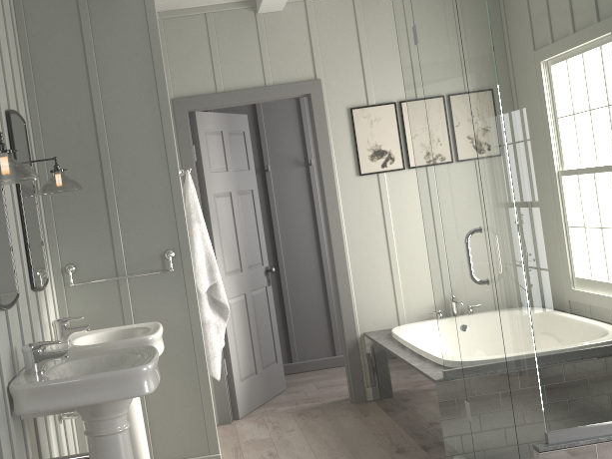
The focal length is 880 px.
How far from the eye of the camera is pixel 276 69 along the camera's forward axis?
19.4ft

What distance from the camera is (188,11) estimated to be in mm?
5798

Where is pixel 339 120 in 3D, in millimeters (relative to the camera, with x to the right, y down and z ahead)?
(226, -736, 5971)

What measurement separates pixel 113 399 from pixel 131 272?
1648 mm

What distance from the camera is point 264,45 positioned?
588 cm

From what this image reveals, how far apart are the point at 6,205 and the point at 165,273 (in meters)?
1.32

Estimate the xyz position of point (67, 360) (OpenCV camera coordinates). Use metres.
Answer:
(-1.00, 0.55, 3.64)

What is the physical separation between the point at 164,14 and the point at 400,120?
5.70 ft

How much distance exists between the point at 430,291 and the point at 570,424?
291 centimetres

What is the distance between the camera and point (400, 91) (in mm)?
6024

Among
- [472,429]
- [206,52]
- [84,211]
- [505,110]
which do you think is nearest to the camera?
[505,110]

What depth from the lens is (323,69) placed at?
5949 mm

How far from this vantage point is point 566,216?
317 centimetres

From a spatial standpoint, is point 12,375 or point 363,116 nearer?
point 12,375

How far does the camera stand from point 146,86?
15.7ft

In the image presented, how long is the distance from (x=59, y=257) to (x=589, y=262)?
9.15 feet

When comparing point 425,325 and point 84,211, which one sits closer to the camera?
point 84,211

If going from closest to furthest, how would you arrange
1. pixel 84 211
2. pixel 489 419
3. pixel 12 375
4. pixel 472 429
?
pixel 12 375 < pixel 489 419 < pixel 472 429 < pixel 84 211

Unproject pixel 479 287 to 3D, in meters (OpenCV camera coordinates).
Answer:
(0.70, 0.24, 3.65)

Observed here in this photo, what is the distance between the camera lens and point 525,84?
3.14 m

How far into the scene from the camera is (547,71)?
10.3 feet

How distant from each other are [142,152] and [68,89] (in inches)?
20.7
